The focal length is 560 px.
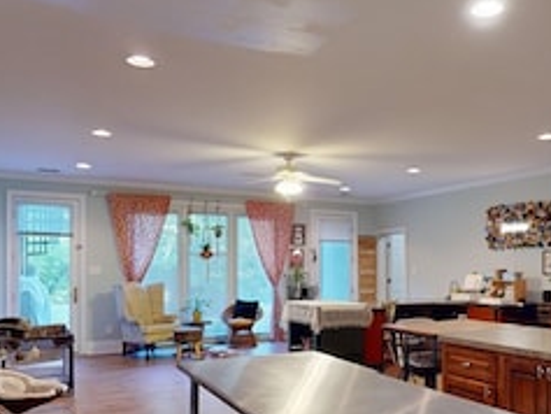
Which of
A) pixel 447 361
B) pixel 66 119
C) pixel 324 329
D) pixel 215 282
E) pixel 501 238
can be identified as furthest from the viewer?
pixel 215 282

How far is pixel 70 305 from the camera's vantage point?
851 cm

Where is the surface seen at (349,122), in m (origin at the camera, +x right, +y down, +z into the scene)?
(0.69, -0.73, 5.00)

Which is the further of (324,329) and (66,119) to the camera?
(324,329)

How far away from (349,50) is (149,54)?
47.2 inches

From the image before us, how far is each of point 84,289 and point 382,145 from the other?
5.06 metres

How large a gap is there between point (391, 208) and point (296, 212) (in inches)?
70.5

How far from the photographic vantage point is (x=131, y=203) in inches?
348

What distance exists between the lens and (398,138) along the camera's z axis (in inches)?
219

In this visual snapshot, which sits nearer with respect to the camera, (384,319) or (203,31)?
(203,31)

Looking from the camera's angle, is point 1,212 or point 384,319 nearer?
point 384,319

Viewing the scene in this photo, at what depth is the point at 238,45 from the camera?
3.42 meters

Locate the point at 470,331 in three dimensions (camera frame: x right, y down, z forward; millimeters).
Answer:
(1264, 801, 3388)

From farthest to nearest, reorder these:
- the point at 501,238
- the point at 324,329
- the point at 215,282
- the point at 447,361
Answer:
the point at 215,282 → the point at 501,238 → the point at 324,329 → the point at 447,361

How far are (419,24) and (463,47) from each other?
44 centimetres

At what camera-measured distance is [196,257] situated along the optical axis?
9.32m

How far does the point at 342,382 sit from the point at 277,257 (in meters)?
7.56

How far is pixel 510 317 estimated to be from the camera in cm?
669

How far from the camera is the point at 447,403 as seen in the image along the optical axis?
1.70 m

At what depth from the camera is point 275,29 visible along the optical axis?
10.4 ft

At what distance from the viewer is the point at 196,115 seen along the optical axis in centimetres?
491

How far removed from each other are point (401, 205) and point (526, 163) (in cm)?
346

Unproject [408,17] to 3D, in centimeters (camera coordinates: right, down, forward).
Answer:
(70, -96, 292)
